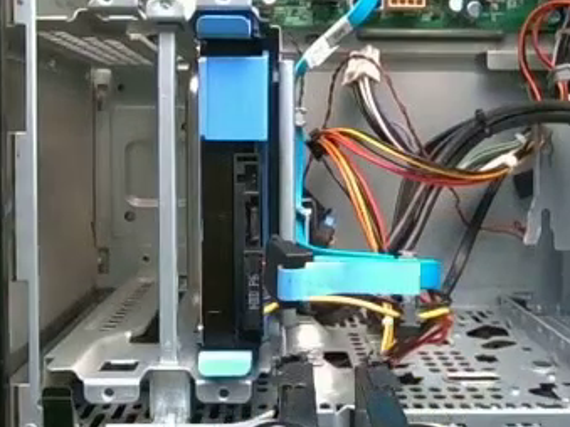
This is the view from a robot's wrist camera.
Query: Estimate the distance from the camera to the spot at 224,168. Use cm.
Result: around 21.2 centimeters
Query: So how far away from us is the spot at 532,74 in this picture? Use cm.
Result: around 34.7 centimeters
Query: distance from the spot at 224,168 to the spot at 543,37? Use cm.
Result: around 22.2 centimeters
Query: Depth comparison between the spot at 152,405 and the spot at 54,205: which is farther?
Result: the spot at 54,205
Query: How far would I have to move to get from the spot at 382,46 to the spot at 532,74 in a straight line? Use cm.
Result: around 8.1 centimeters
Query: From this vantage point, how far off is the spot at 34,330? Use cm.
Result: around 20.2 centimeters
